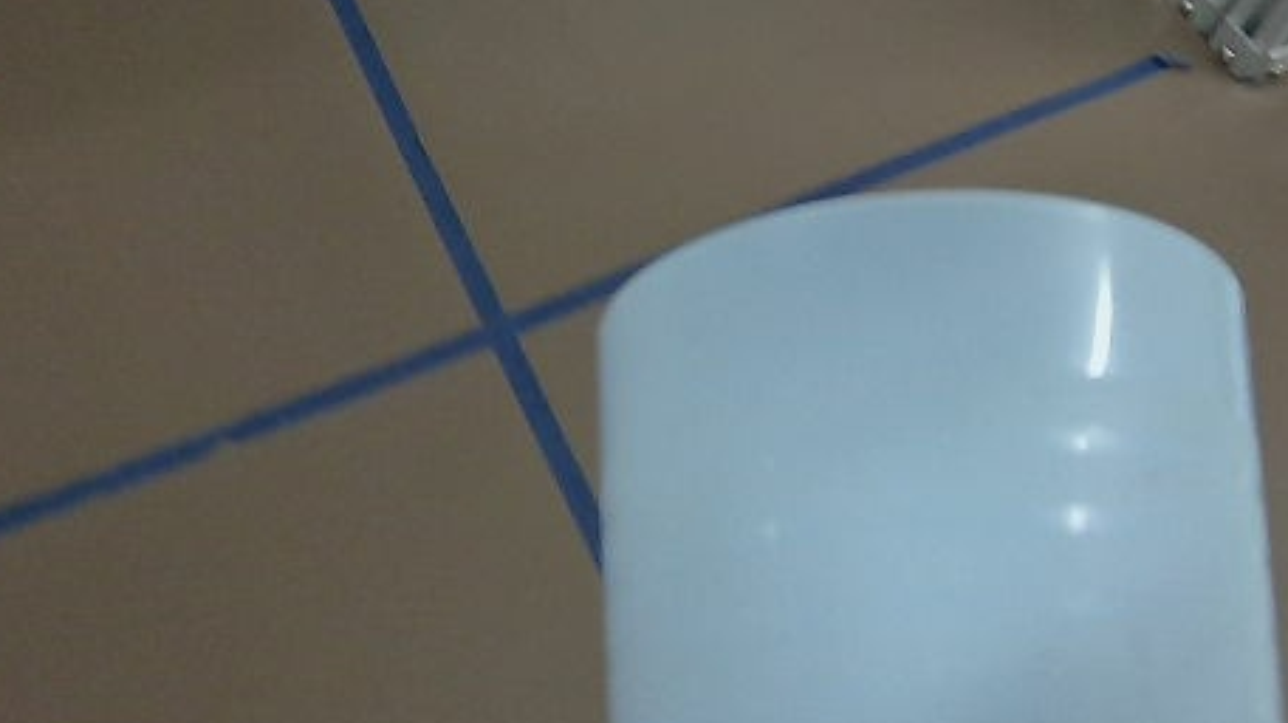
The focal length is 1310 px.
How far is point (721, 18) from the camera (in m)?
0.612
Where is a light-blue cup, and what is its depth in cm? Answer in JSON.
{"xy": [941, 560], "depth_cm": 10.3}
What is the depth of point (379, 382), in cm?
48.5
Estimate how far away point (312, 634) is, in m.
0.433
